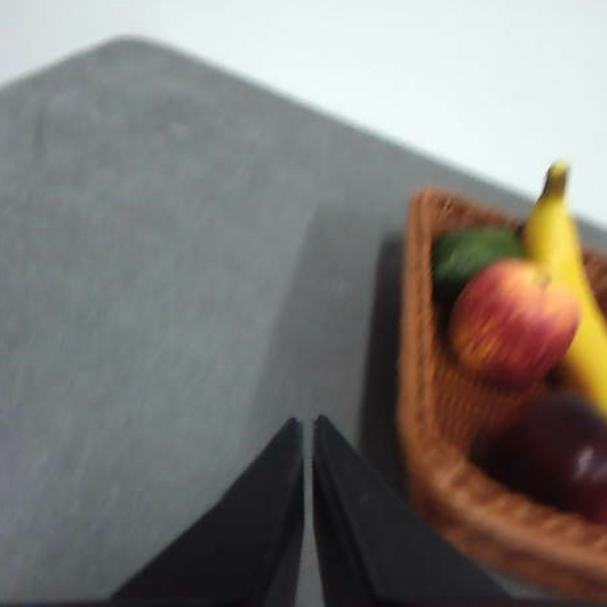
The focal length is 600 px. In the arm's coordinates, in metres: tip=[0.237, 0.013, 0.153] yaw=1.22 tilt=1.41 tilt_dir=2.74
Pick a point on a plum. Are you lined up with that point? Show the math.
Plum: pixel (569, 456)
Spot straight below the gripper: below the image
Gap right in the image ≈ 0.141 m
Gap up in the image ≈ 0.098 m
Image right, in the arm's axes = (cos(yaw), sin(yaw)) = (cos(1.22), sin(1.22)) = (0.344, 0.939)
Image up, in the arm's axes = (-sin(yaw), cos(yaw)) = (-0.939, 0.344)
Move = gap right · image right + gap up · image up = 0.141 · (0.344, 0.939) + 0.098 · (-0.939, 0.344) = (-0.044, 0.166) m
New position = tip + move = (0.237, 0.013) + (-0.044, 0.166) = (0.193, 0.179) m
Distance to move = √((-0.044)² + 0.166²) = 0.172 m
Lined up (within 0.02 m)? 0.172 ≥ 0.02, so no
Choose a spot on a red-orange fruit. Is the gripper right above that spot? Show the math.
Red-orange fruit: pixel (512, 320)
Spot straight below the gripper: below the image
Gap right in the image ≈ 0.139 m
Gap up in the image ≈ 0.191 m
Image right, in the arm's axes = (cos(yaw), sin(yaw)) = (cos(1.22), sin(1.22)) = (0.344, 0.939)
Image up, in the arm's axes = (-sin(yaw), cos(yaw)) = (-0.939, 0.344)
Move = gap right · image right + gap up · image up = 0.139 · (0.344, 0.939) + 0.191 · (-0.939, 0.344) = (-0.132, 0.196) m
New position = tip + move = (0.237, 0.013) + (-0.132, 0.196) = (0.105, 0.209) m
Distance to move = √((-0.132)² + 0.196²) = 0.236 m
Lined up (within 0.02 m)? 0.236 ≥ 0.02, so no
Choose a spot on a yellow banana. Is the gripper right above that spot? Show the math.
Yellow banana: pixel (587, 317)
Spot straight below the gripper: below the image
Gap right in the image ≈ 0.210 m
Gap up in the image ≈ 0.236 m
Image right, in the arm's axes = (cos(yaw), sin(yaw)) = (cos(1.22), sin(1.22)) = (0.344, 0.939)
Image up, in the arm's axes = (-sin(yaw), cos(yaw)) = (-0.939, 0.344)
Move = gap right · image right + gap up · image up = 0.210 · (0.344, 0.939) + 0.236 · (-0.939, 0.344) = (-0.149, 0.278) m
New position = tip + move = (0.237, 0.013) + (-0.149, 0.278) = (0.088, 0.291) m
Distance to move = √((-0.149)² + 0.278²) = 0.315 m
Lined up (within 0.02 m)? 0.315 ≥ 0.02, so no
